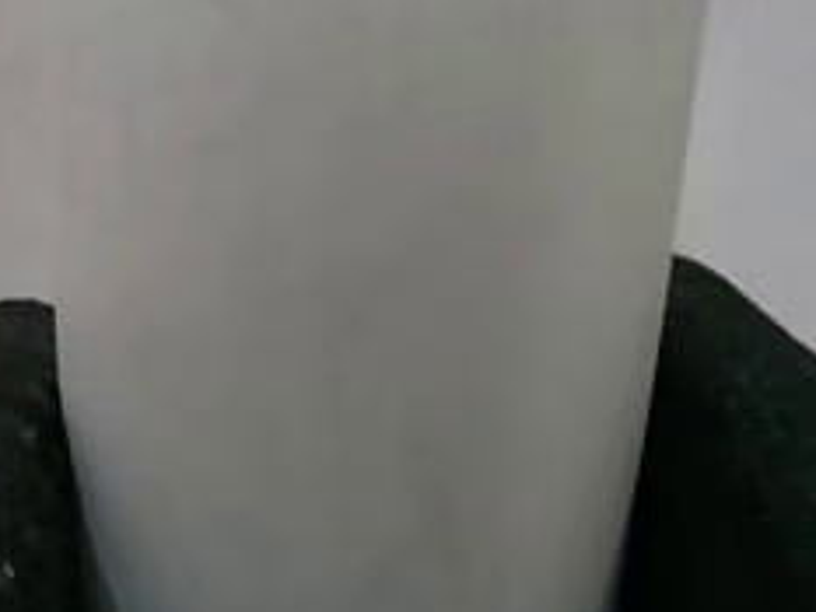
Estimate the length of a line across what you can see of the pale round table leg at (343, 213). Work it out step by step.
Actual size ≈ 3.0 cm
Edges: (54, 213), (674, 213)
Apparent size = 674 - 54 = 620 px
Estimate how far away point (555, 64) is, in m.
0.062
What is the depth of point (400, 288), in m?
0.062
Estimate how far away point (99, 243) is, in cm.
6.9
